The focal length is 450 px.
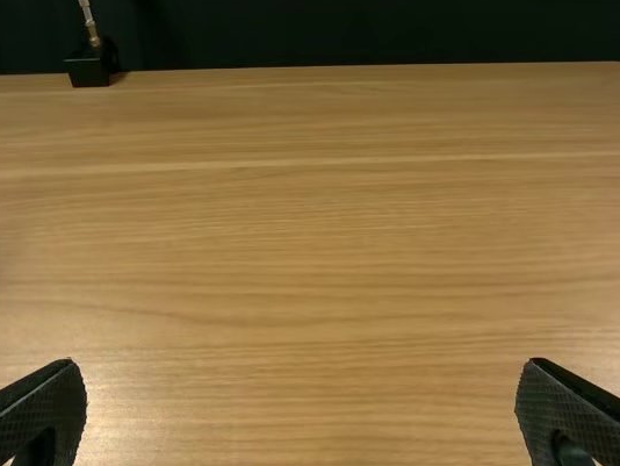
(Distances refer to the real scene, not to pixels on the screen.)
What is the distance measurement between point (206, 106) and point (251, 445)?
1.246 ft

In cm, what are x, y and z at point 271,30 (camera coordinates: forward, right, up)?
(63.2, -5.5, 28.9)

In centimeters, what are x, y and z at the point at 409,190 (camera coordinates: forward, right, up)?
(38.0, 8.3, 3.6)

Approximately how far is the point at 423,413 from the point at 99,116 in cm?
43.6

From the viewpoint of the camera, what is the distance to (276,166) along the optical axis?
0.406 meters

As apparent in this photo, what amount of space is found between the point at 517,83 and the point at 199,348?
503 mm

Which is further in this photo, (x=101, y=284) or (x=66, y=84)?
(x=66, y=84)

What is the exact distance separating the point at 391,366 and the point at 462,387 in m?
0.038

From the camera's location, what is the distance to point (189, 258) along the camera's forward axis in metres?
0.316

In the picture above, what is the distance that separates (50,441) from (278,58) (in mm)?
646

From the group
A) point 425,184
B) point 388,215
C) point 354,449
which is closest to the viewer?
point 354,449

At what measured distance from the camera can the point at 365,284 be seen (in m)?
0.299

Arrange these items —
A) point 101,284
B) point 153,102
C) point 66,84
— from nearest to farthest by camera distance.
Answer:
point 101,284 < point 153,102 < point 66,84

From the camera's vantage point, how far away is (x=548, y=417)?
8.4cm

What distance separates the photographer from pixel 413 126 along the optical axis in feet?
1.530

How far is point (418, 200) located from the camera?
0.369m

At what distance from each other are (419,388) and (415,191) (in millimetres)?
182

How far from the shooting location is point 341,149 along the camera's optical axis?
16.92 inches

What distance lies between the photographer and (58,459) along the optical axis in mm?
86

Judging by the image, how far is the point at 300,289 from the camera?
0.295 meters

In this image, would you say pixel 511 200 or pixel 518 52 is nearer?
pixel 511 200

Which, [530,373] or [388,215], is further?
[388,215]

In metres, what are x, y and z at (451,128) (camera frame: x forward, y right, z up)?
(0.463, 0.145, 0.108)
